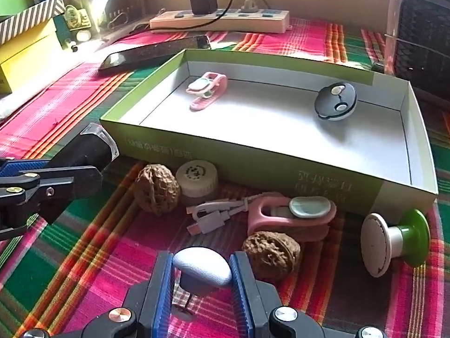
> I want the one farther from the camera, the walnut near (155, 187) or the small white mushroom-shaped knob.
The walnut sits farther back.
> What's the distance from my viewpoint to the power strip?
I'd estimate 39.9 cm.
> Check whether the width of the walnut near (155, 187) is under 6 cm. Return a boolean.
true
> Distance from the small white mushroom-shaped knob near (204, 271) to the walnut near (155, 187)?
Just about 7.4 cm.
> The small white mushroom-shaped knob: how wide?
Maybe 2.0 cm.
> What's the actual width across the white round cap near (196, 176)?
Close to 2.5 cm.
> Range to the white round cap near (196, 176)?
I'd say 18.0 cm.
